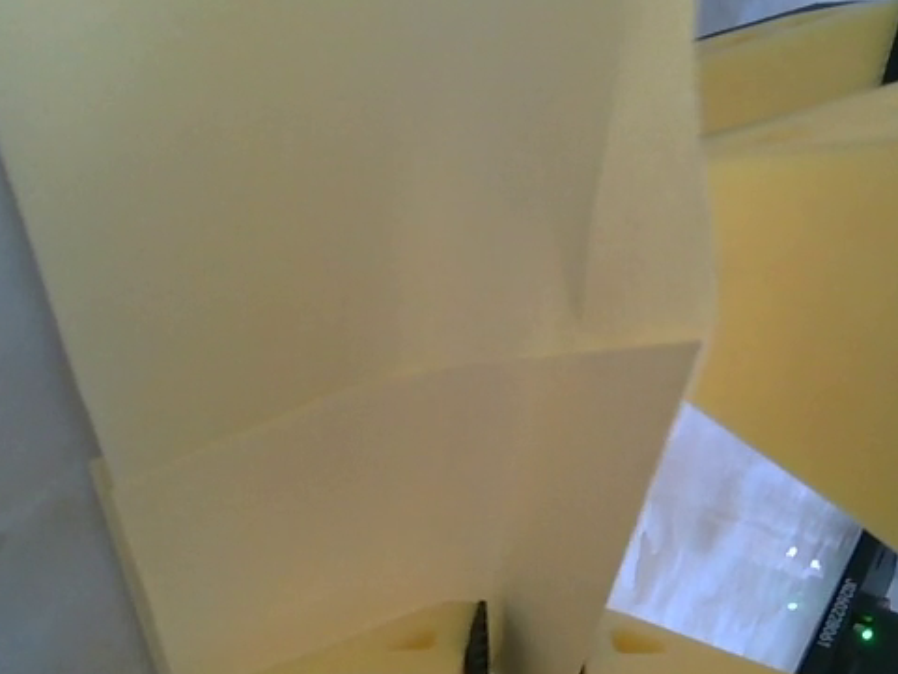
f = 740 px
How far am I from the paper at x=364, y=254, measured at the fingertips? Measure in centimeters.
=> 5.3
